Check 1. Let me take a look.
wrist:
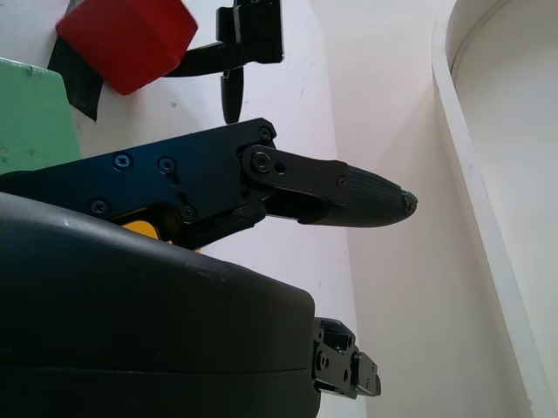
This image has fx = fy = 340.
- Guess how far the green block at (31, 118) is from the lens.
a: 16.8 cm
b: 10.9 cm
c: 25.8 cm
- b
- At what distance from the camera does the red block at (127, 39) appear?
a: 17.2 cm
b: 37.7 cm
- a
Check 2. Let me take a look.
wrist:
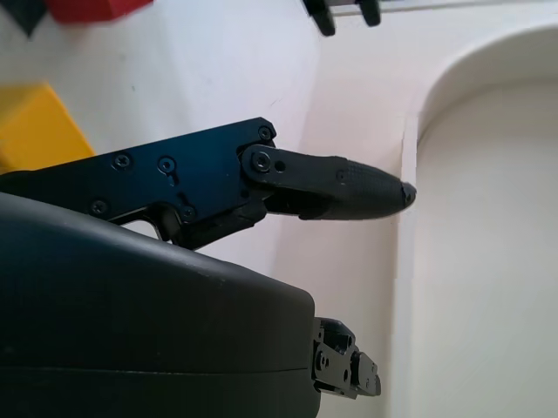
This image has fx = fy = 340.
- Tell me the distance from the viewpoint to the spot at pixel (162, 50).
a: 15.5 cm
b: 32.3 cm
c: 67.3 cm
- b
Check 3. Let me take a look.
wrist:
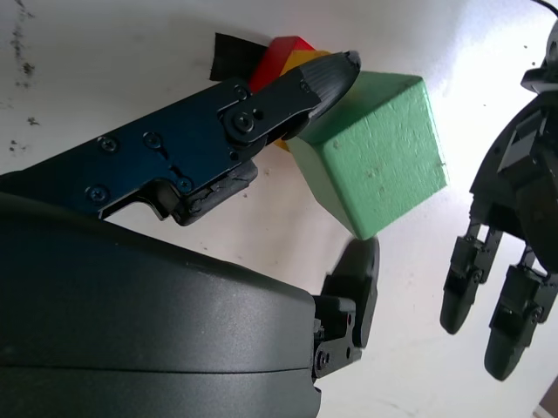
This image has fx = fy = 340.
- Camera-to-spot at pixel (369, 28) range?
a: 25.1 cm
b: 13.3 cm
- a
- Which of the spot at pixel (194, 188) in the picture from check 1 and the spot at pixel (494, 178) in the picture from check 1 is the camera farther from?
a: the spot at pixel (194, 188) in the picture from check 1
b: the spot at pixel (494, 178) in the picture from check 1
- b
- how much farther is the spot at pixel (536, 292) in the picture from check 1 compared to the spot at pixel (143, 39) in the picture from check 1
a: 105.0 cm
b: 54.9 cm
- b
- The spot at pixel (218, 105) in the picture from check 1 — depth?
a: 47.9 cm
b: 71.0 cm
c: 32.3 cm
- c
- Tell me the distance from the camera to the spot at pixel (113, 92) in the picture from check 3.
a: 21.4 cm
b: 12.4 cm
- a
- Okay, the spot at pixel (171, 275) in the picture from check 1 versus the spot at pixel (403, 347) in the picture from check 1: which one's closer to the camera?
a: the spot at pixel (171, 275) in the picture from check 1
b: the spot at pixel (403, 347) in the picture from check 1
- a
